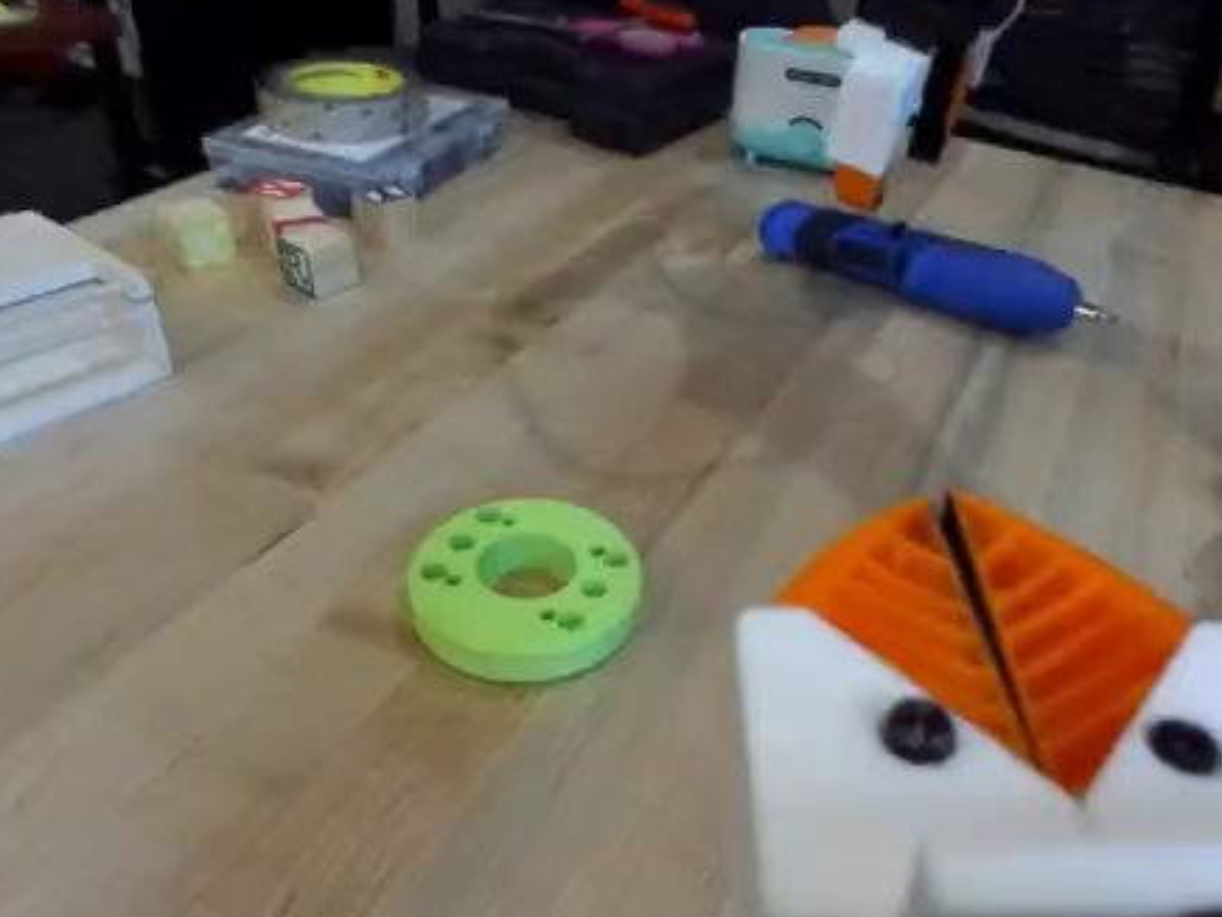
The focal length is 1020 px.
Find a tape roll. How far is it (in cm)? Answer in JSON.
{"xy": [340, 99], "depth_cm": 68.1}
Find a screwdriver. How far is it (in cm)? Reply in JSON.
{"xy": [999, 290], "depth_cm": 60.3}
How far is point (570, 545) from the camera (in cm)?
40.3
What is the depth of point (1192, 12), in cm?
164.4
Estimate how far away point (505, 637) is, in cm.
36.2
